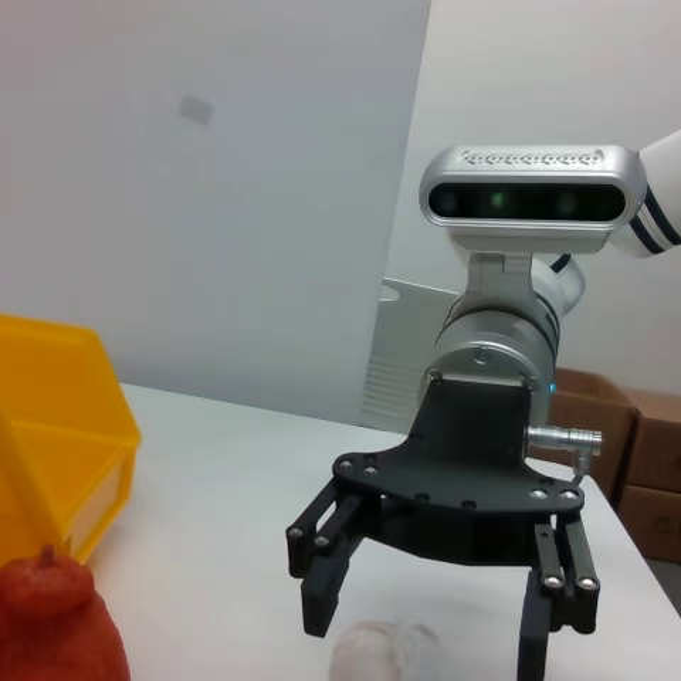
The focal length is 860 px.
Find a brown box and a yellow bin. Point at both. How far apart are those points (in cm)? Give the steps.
Brown box: pixel (673, 525), depth ~ 247.9 cm
Yellow bin: pixel (3, 410), depth ~ 36.7 cm
Difference across the image ~ 139.0 cm
Depth difference = 247.9 - 36.7 = 211.2 cm
Total distance = sqrt(difference across the image**2 + depth difference**2) = sqrt(139.0**2 + 211.2**2) = 252.8 cm
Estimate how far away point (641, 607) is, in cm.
52.3
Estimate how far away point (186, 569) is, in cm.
49.0
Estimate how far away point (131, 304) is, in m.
0.86
